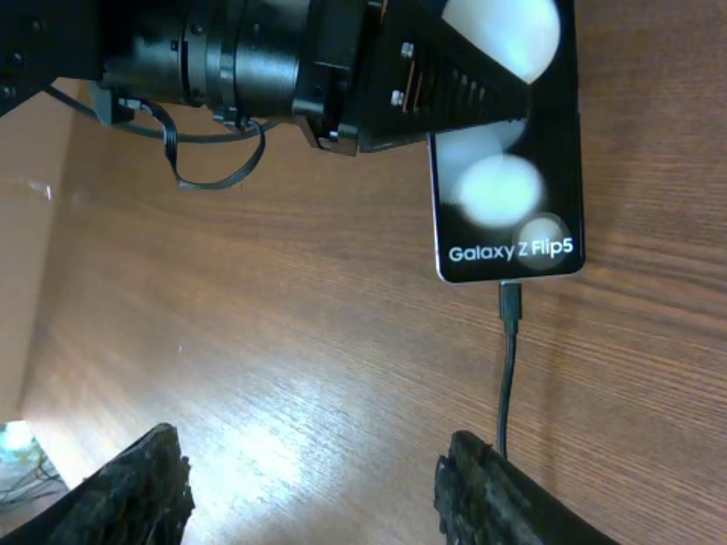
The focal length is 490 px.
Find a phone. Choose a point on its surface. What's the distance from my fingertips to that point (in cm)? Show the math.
Where the fingertips would meet: at (315, 451), depth ≈ 9.5 cm
Phone: at (508, 176), depth ≈ 23.5 cm
Ahead = object depth - fingertip depth = 23.5 - 9.5 = 14.0 cm
Right of the fingertips ≈ 9.2 cm
Down from the fingertips ≈ -8.0 cm
Total distance = √(ahead² + right² + down²) = √(14.0² + 9.2² + (-8.0)²) = 18.6 cm
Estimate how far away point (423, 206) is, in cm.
31.3
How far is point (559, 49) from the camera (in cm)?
22.8
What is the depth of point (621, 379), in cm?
22.6
